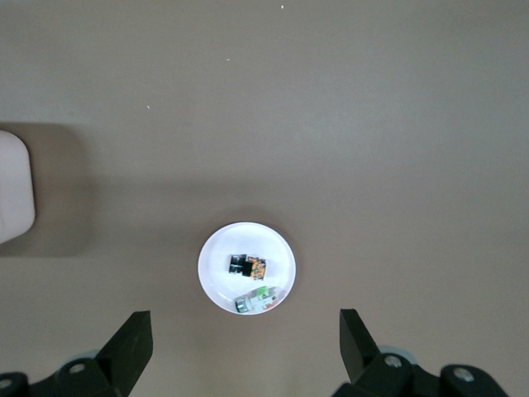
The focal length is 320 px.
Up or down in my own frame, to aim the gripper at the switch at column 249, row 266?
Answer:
down
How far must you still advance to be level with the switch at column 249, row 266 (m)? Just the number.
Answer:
0.426
